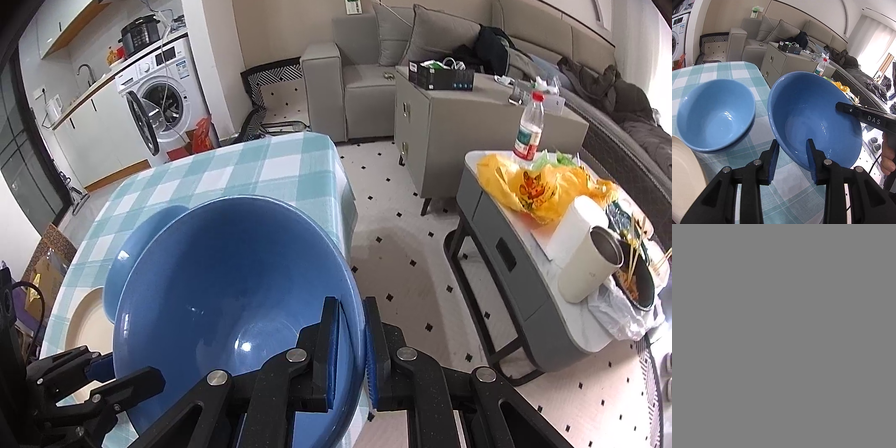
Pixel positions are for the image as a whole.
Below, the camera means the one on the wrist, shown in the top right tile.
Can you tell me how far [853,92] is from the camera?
4.153 ft

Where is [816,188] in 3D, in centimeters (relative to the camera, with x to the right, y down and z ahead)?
(7.5, 18.7, 19.8)

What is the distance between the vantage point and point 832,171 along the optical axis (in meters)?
0.06

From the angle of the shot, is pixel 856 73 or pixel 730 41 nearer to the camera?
pixel 730 41

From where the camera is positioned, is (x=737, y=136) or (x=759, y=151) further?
(x=759, y=151)

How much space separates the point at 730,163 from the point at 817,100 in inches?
8.81

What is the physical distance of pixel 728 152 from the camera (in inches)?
7.94

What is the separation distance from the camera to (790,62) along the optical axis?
0.77m

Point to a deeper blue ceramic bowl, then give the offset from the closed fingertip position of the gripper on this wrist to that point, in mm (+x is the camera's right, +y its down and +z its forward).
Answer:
(716, 113), offset (-178, -34, 94)

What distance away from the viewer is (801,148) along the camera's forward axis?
16.1 cm

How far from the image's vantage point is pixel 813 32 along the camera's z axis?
5.706 ft

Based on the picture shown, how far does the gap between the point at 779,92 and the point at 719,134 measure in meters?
0.17

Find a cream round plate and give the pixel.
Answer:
[675, 170]

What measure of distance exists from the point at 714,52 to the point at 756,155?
2016 mm

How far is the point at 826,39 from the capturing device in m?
2.01

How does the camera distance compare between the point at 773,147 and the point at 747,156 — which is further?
the point at 747,156

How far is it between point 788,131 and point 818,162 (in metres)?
0.09

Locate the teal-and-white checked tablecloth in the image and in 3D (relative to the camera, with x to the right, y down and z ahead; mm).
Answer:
(708, 75), at (-328, -153, 346)

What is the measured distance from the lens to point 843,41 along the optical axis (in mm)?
2305

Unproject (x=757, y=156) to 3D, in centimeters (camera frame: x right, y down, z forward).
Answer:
(-6.3, 10.0, 22.1)
